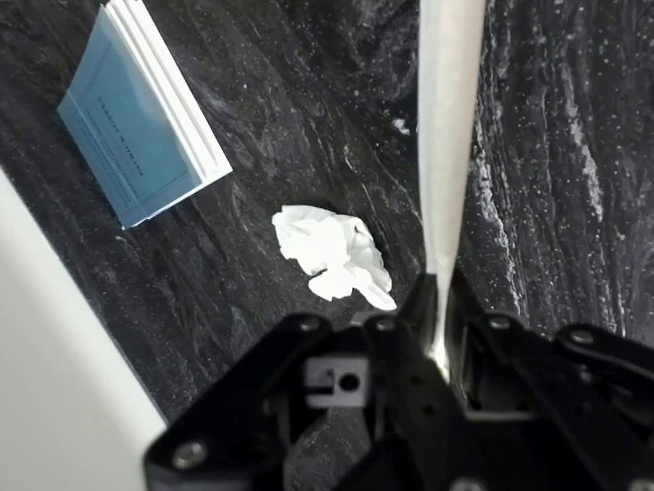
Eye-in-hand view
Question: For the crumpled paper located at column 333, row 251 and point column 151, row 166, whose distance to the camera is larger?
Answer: Point column 151, row 166.

